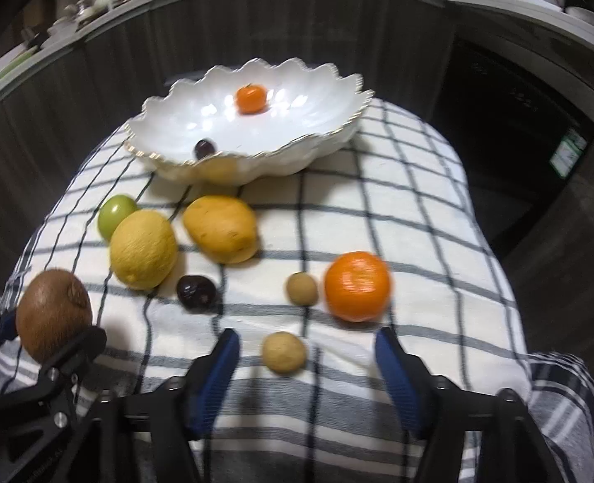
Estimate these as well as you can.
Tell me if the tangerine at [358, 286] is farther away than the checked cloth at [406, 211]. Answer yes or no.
No.
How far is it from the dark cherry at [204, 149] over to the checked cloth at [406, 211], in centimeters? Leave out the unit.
21.6
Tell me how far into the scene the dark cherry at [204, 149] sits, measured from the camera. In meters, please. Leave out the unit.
0.250
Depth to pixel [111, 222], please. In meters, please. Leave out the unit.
0.174
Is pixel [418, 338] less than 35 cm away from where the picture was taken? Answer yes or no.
Yes.
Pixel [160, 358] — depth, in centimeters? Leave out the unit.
14.5
